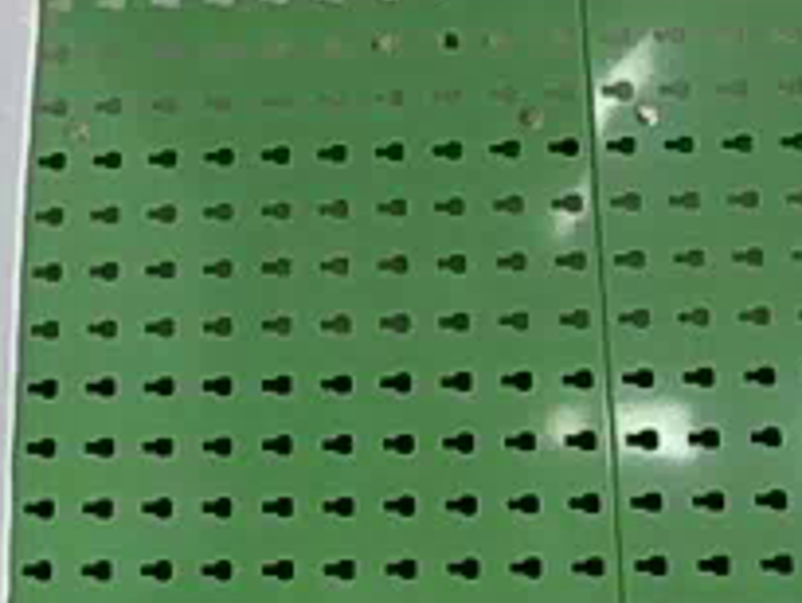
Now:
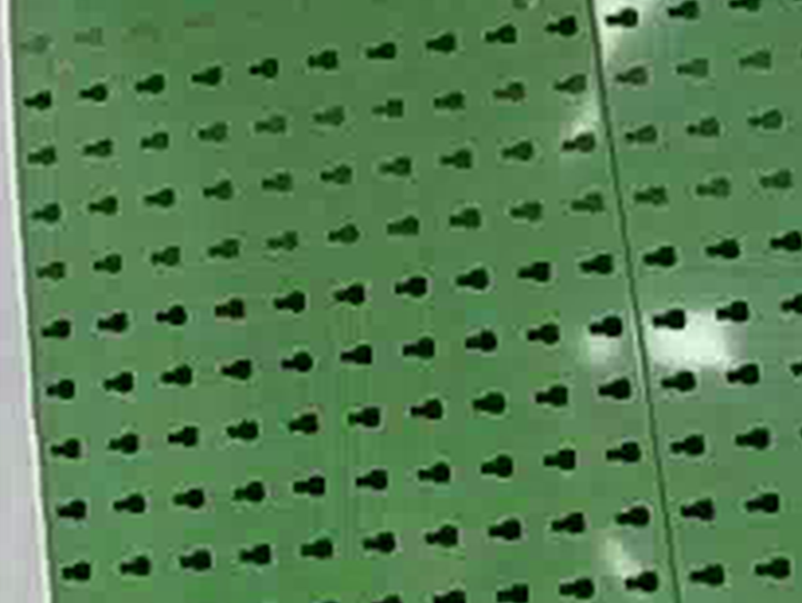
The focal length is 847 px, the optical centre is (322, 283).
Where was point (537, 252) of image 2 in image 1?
[521, 357]
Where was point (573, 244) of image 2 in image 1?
[556, 355]
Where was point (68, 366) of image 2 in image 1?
[51, 425]
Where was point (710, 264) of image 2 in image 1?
[685, 390]
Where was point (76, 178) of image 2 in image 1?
[81, 238]
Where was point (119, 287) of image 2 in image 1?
[110, 352]
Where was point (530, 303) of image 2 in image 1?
[509, 410]
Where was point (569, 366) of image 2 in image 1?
[542, 475]
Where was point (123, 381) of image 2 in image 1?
[103, 446]
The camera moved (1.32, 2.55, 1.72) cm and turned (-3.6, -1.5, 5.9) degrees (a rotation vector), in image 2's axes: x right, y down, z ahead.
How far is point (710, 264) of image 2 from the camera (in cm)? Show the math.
In image 1: (685, 390)
Lens distortion: small
Without the rotation = (685, 390) rotated by (3.6, 1.5, -5.9) degrees = (716, 298)
Shift in y = 298 - 264 = 34 px
Pixels from centre = 298 - 283 = 15 px
Depth = (focal length * move down - pixels from centre * move ahead) / shift = (847 * 2.55 - 15 * 1.72) / 34 = (2159.85 - 25.8) / 34 = 2134.05 / 34 = 62.8 cm
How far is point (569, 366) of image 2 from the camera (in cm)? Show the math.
In image 1: (542, 475)
Lens distortion: small
Without the rotation = (542, 475) rotated by (3.6, 1.5, -5.9) degrees = (579, 397)
Shift in y = 397 - 366 = 31 px
Pixels from centre = 397 - 283 = 114 px
Depth = (focal length * move down - pixels from centre * move ahead) / shift = (847 * 2.55 - 114 * 1.72) / 31 = (2159.85 - 196.08) / 31 = 1963.77 / 31 = 63.3 cm
